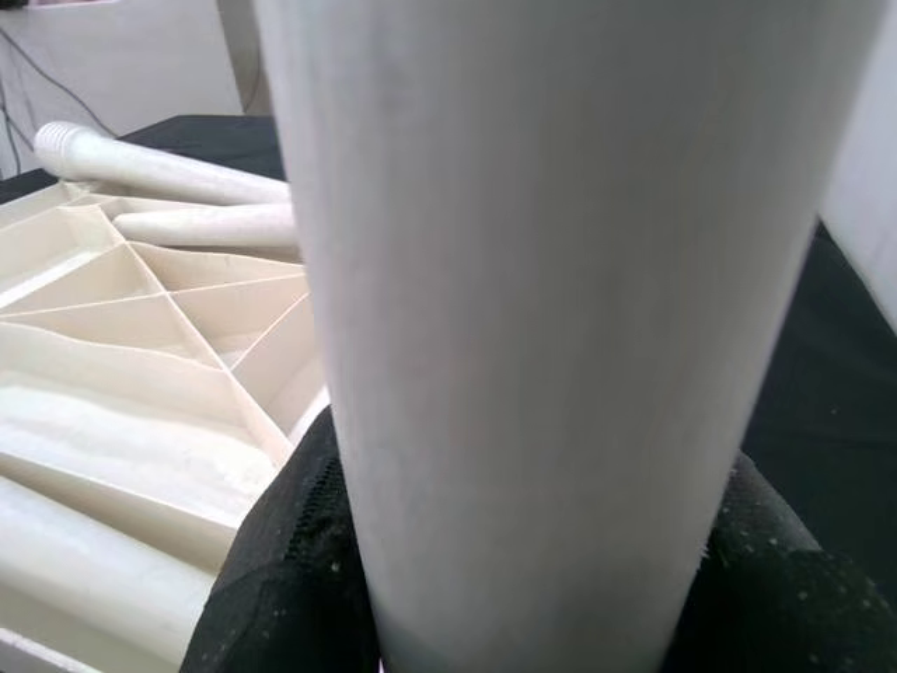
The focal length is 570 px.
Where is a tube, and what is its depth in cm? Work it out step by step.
Location: (70, 150)
Endpoints: (154, 194), (166, 152)
Size in pixels = √((166 - 154)² + (194 - 152)²) = 44 px
Actual size ≈ 3.3 cm
Depth = focal length × actual size / size in pixels = 570 × 3.3 / 44 = 42.8 cm
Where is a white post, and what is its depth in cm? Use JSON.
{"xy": [555, 199], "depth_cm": 4.3}
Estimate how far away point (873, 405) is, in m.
0.251
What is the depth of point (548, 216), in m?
0.043
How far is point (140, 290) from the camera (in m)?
0.365
